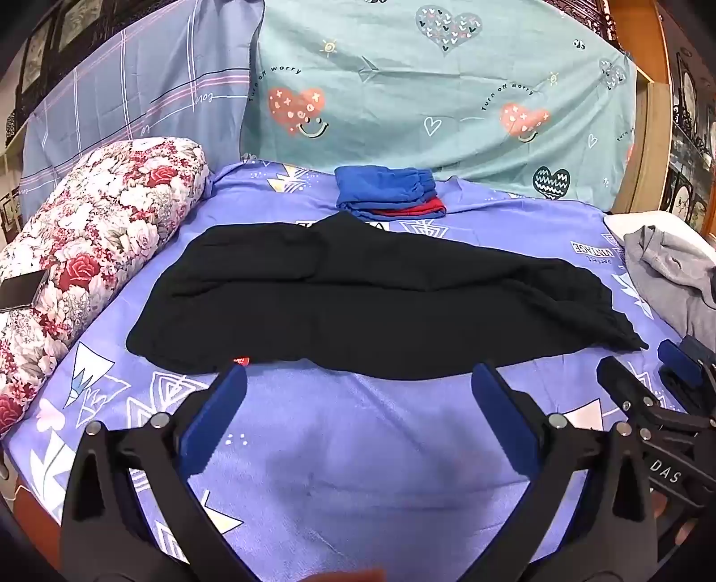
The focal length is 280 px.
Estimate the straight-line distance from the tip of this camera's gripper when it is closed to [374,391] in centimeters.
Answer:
14.2

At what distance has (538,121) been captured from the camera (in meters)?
0.53

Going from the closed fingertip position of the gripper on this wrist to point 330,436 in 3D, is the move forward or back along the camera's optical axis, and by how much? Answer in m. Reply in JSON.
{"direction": "forward", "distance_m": 0.088}

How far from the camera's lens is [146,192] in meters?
0.41

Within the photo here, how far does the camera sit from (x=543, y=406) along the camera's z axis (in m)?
0.23

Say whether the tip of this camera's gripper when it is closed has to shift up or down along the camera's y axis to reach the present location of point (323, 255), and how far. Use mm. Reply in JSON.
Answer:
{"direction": "up", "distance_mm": 75}

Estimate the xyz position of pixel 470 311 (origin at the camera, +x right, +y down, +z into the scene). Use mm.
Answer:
(151, 36, 344)

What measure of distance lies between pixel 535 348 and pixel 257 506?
349 millimetres

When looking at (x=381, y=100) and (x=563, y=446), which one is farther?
(x=381, y=100)

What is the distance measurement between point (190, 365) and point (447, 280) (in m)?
0.35

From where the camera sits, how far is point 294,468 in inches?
7.40

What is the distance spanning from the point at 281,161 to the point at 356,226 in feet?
1.39

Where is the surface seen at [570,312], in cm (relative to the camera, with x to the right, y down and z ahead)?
(31.9, 4.2, 32.0)

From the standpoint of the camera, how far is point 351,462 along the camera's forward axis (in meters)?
0.20

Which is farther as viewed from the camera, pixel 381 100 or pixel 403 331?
pixel 381 100

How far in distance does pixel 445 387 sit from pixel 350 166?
1.626 feet

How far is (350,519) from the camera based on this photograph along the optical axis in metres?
0.15

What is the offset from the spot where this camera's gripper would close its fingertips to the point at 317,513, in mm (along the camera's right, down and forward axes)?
(-30, 137, 21)

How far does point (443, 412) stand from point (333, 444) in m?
0.11

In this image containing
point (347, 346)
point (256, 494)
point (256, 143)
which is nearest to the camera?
point (256, 494)

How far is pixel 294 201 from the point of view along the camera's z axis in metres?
0.55

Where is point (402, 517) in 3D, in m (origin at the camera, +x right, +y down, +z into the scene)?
(0.034, 0.177, 0.151)

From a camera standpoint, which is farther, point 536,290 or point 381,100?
point 381,100

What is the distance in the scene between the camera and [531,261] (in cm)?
36.2

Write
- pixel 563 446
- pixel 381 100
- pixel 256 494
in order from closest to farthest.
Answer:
pixel 563 446
pixel 256 494
pixel 381 100

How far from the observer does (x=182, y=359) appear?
26.3 cm

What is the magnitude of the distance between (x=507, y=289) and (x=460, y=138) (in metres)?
0.45
